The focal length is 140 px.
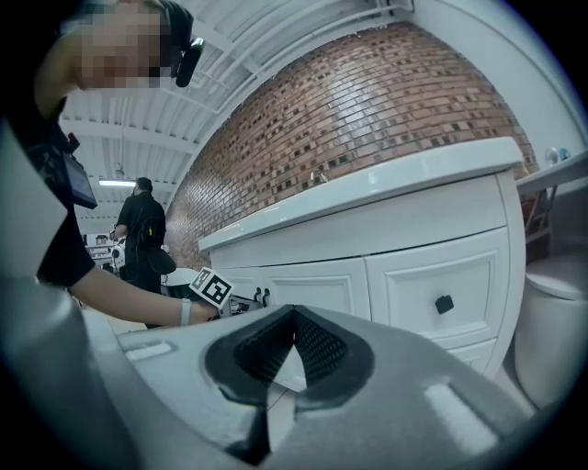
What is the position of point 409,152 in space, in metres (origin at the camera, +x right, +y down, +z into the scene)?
(0.563, -0.416, 0.508)

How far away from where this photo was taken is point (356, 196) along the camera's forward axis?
212 millimetres

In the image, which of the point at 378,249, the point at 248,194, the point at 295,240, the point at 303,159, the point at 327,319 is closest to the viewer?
the point at 327,319

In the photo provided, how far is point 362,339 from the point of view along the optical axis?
0.055m

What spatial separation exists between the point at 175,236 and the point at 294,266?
3665mm

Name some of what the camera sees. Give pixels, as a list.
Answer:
- person [143,229]

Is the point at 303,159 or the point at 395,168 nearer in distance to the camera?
the point at 395,168

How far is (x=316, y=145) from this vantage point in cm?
77.6

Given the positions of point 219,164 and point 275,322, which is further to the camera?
point 219,164

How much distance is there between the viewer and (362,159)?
0.641 metres

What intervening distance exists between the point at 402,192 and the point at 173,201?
4.209 meters

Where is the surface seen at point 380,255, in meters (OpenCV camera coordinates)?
(0.155, 0.033, 0.227)

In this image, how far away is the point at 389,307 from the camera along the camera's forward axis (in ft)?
0.715

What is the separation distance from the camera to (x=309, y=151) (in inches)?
31.67

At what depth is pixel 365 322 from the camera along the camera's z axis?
2.82 inches

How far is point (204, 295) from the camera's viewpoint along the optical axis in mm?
259

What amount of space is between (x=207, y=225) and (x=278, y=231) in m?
1.639

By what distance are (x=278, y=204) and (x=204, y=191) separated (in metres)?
1.864
